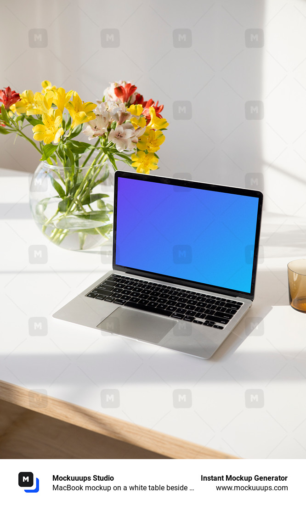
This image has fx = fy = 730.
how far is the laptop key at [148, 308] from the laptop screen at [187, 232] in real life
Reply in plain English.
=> The real-world distance between the laptop screen at [187, 232] and the laptop key at [148, 308] is approximately 16 cm.
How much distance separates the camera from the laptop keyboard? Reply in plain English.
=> The range from the camera to the laptop keyboard is 128 cm.
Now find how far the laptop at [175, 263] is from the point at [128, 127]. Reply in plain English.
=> The segment joining the point at [128, 127] and the laptop at [175, 263] has a length of 26 cm.
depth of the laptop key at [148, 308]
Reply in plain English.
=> The scene depth at the laptop key at [148, 308] is 126 cm.
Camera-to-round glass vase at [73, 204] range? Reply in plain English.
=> The round glass vase at [73, 204] sits 142 cm from the camera.
